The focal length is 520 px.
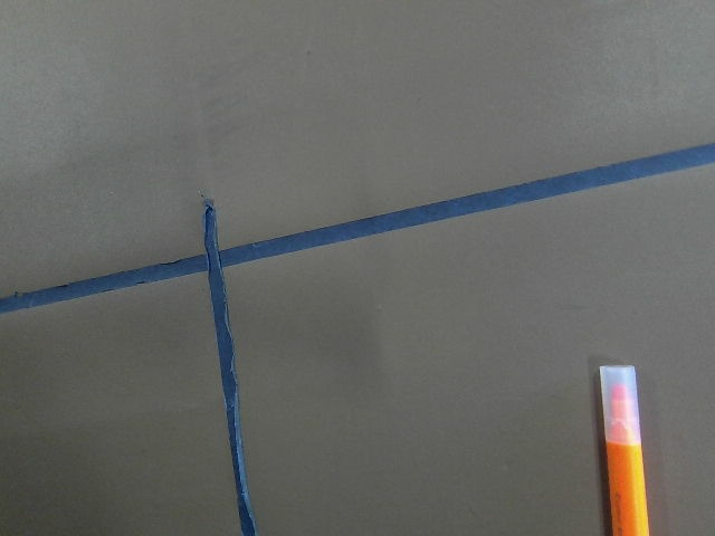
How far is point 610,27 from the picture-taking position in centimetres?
27.9

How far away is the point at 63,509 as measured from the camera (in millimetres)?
311

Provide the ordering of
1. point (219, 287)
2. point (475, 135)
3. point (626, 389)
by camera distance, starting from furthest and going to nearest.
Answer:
point (219, 287)
point (475, 135)
point (626, 389)

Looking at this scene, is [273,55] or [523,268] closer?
[523,268]

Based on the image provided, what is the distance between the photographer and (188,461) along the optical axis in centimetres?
29.9

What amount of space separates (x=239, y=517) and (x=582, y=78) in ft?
1.00

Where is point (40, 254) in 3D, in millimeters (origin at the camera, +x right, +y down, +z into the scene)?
(-204, -11, 334)

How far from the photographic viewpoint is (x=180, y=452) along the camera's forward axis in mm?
300

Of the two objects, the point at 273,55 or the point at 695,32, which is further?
the point at 273,55

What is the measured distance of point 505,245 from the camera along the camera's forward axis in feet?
0.91

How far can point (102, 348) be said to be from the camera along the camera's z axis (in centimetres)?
31.8

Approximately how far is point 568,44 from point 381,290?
16.9 cm

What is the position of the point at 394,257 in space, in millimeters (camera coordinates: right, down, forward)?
(20, -8, 288)

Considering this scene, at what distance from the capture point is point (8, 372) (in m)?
0.33

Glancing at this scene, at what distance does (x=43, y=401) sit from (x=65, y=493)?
0.188 ft

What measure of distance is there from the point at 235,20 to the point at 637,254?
27.1cm

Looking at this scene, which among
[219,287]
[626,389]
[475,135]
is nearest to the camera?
[626,389]

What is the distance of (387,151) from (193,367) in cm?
16.9

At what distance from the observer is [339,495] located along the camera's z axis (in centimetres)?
28.0

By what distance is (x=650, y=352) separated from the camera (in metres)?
0.26

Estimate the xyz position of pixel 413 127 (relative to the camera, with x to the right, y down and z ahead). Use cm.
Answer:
(3.2, -8.1, 29.4)

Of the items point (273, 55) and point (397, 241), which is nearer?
point (397, 241)

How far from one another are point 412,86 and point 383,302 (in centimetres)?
12.4
